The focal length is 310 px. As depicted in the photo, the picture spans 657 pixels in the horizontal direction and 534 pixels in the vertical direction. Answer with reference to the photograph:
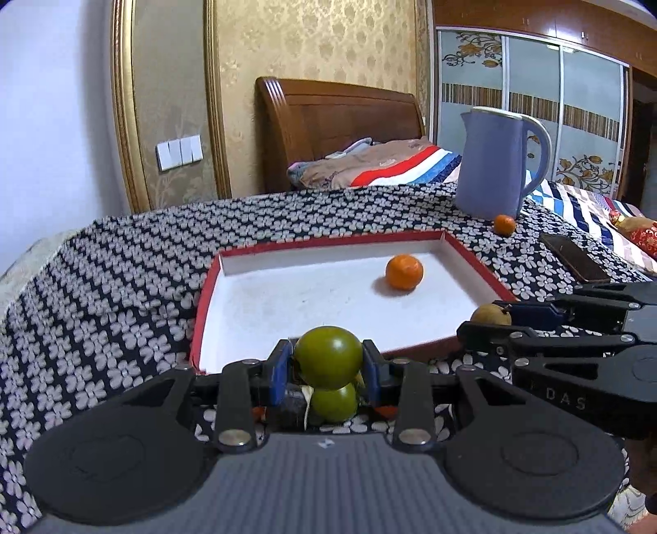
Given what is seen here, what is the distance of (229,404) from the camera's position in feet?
0.24

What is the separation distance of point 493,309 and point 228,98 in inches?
48.32

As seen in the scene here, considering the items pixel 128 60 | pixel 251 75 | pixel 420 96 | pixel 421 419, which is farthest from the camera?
pixel 420 96

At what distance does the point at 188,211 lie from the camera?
628mm

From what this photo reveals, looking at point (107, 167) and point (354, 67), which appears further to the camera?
point (354, 67)

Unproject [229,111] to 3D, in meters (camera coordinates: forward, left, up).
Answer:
(1.069, 0.381, 0.648)

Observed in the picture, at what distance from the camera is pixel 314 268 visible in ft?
1.30

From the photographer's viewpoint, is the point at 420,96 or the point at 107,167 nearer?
the point at 107,167

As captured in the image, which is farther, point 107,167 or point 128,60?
point 107,167

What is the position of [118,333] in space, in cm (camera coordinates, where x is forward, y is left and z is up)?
(29.6, 24.2, -7.0)

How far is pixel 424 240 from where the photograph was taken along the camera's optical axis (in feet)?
1.38

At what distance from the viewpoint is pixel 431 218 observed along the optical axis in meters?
0.56

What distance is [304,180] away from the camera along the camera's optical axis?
3.898 ft

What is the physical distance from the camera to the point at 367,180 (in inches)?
44.38

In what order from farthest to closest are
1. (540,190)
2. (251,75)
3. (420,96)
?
1. (420,96)
2. (540,190)
3. (251,75)

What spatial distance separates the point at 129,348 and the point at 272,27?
4.704 ft

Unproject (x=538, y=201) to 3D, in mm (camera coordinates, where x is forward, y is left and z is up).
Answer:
(1088, -937, 319)

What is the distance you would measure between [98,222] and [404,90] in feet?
8.37

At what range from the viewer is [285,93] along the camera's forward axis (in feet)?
3.91

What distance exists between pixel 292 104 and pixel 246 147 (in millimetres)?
296

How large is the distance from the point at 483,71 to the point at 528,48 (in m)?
0.66

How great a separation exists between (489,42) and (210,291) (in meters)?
3.83

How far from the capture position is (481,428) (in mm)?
58
